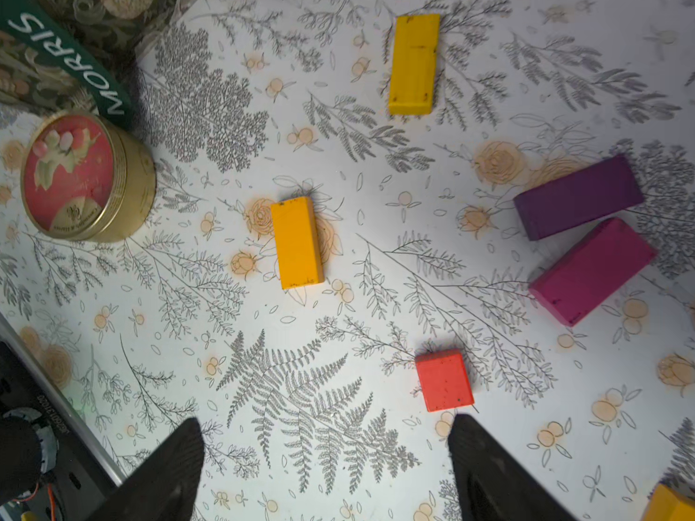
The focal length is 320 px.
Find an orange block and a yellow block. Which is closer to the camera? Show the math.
Orange block: at (440, 367), depth ~ 20.4 cm
Yellow block: at (293, 213), depth ~ 23.2 cm
Comparison: 20.4 < 23.2
Closer to the camera: orange block
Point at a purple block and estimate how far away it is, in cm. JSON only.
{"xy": [599, 189], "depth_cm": 18.8}
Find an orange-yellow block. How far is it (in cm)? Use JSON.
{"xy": [674, 514], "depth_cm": 17.1}
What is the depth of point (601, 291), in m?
0.18
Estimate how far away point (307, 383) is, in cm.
23.8
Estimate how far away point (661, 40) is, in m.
0.20
